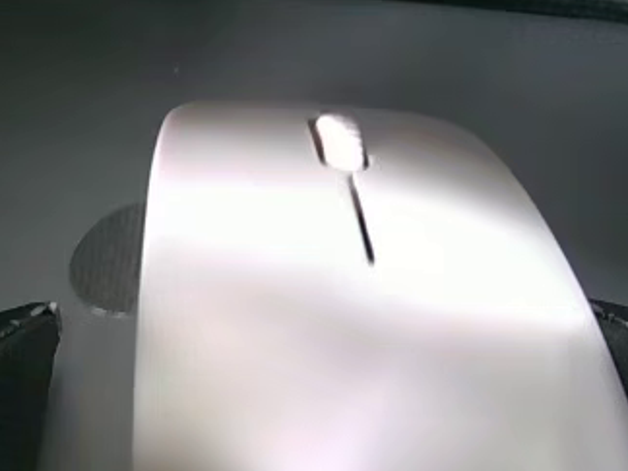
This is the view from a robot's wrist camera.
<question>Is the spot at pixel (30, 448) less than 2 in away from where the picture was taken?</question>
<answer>no</answer>
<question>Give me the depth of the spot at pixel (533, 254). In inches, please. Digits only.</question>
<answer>4.0</answer>
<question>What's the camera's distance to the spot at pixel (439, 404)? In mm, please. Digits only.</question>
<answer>82</answer>
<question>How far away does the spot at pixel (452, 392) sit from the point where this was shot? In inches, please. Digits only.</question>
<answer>3.3</answer>
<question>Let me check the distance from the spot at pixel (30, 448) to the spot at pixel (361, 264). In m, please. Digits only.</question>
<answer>0.045</answer>
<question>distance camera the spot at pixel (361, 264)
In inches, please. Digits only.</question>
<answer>3.7</answer>
